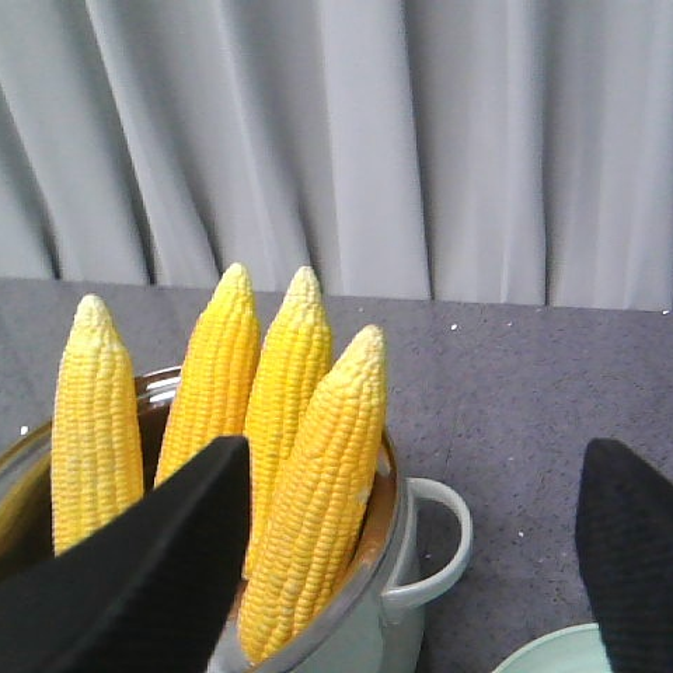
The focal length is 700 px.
Prompt: Is the corn to the right of the green plate located at column 568, row 651 or to the left of it, in the image?
Response: Left.

Prompt: Do the gripper's fingertips sit more than 10 cm away from the pot located at column 369, row 630, measured in a straight line? Answer yes or no.
Response: Yes.

Prompt: Take the corn as the reference point: in the frame, is the green plate located at column 568, row 651 up or down from it?
Response: Down.

